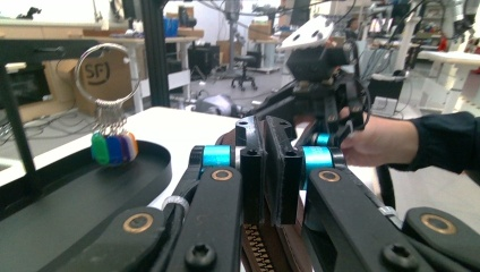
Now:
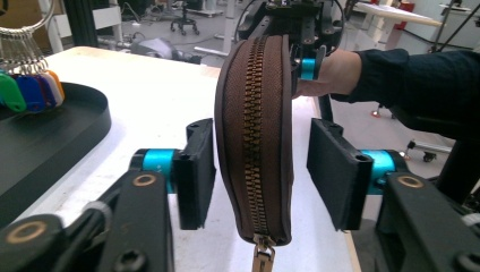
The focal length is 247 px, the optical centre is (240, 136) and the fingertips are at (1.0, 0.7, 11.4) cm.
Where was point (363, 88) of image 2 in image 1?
[425, 157]
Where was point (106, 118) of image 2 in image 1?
[169, 171]
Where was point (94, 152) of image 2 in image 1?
[155, 202]
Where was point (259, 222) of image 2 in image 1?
out of view
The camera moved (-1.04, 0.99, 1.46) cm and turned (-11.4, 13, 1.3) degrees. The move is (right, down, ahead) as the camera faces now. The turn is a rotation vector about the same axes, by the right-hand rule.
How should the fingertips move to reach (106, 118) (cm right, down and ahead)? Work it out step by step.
Match in image 1: (169, 171)
Lens distortion: small
Without the rotation = (169, 171) rotated by (11.4, -13, -1.3) degrees = (104, 125)
Disparity in y = 125 − 118 = 7 px, too small to triangulate
Depth ≈ 30.6 cm
Right of the camera = (x − centre x) × depth / focal length = (106 − 240) × 30.6 / 247 = -16.6 cm
Down from the camera = (y − centre y) × depth / focal length = (118 − 136) × 30.6 / 247 = -2.2 cm
Offset = (right, down, depth) − fingertips = (-16.6, -2.2, 30.6) − (1.0, 0.7, 11.4) = (-17.6, -2.9, 19.2) cm
If I closed now, would that point be between the fingertips? no
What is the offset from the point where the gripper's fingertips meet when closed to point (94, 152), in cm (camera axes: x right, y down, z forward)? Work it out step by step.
Match in image 1: (155, 202)
Lens distortion: small
Without the rotation = (155, 202) rotated by (11.4, -13, -1.3) degrees = (91, 158)
Disparity in y = 158 − 152 = 6 px, too small to triangulate
Depth ≈ 28.0 cm
Right of the camera ≈ -16.7 cm
Down from the camera ≈ 1.9 cm
Offset = (right, down, depth) − fingertips = (-16.7, 1.9, 28.0) − (1.0, 0.7, 11.4) = (-17.7, 1.2, 16.6) cm
If I closed now, would that point be between the fingertips? no
